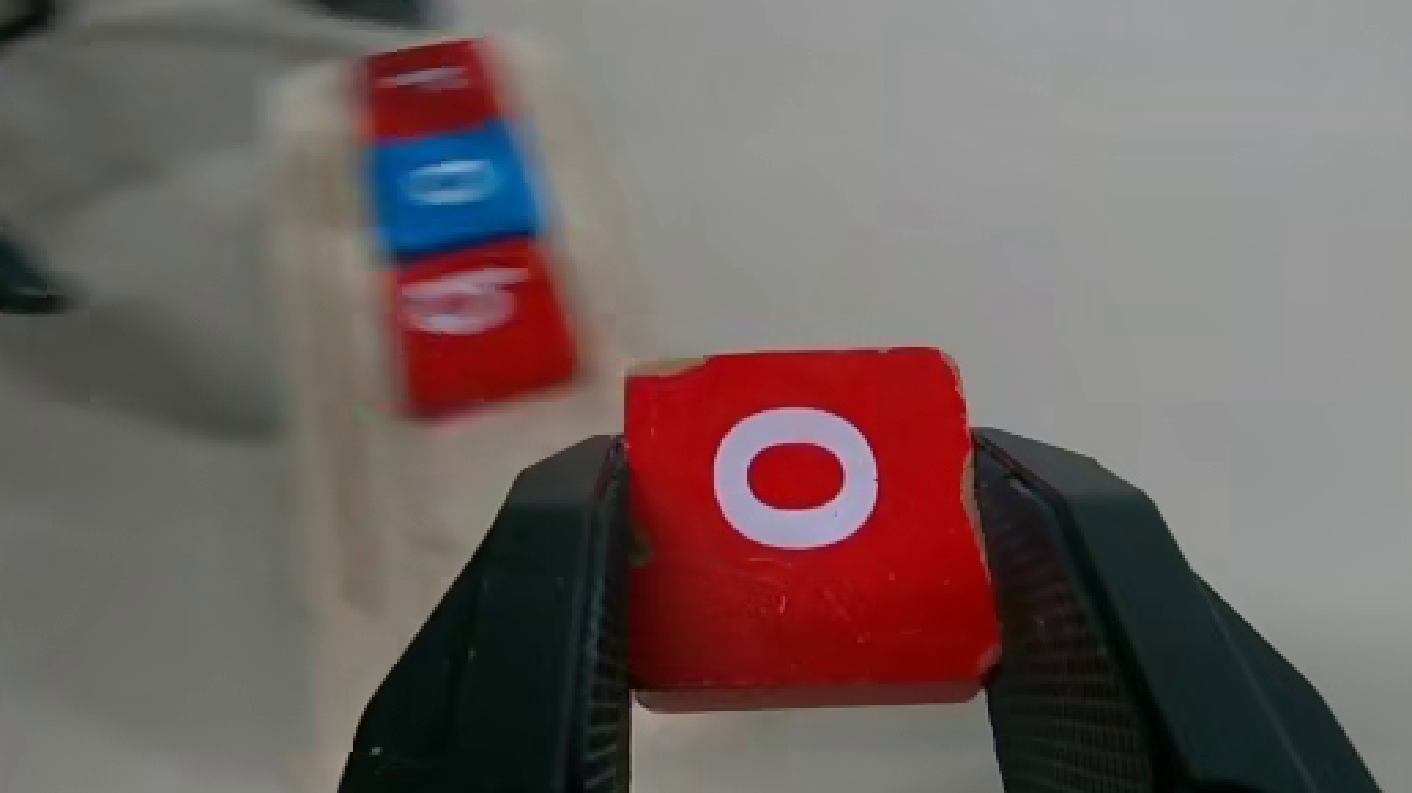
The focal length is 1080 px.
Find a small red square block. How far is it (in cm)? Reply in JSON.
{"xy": [808, 570], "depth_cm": 8.8}
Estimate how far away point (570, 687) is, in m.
0.06
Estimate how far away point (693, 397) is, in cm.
9.8
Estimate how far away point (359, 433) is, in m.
0.18
